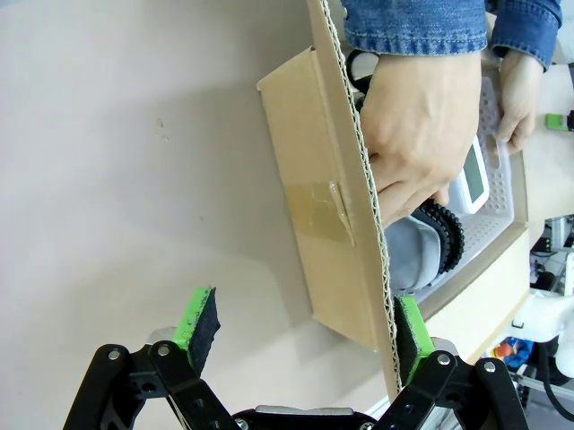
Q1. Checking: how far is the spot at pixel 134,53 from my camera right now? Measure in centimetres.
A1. Depth: 24.3 cm.

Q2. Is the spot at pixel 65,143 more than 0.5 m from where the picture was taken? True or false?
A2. False.

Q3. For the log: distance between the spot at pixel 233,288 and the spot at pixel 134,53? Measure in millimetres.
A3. Around 242 mm.

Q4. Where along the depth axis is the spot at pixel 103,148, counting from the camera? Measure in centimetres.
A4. It's about 23.5 cm away.

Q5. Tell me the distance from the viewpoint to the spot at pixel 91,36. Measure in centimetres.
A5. About 22.0 cm.

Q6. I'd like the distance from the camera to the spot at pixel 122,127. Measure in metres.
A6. 0.243 m or so.

